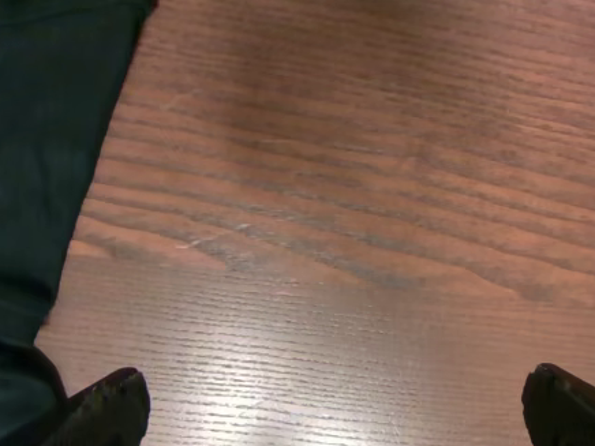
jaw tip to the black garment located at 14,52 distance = 22.6 centimetres.
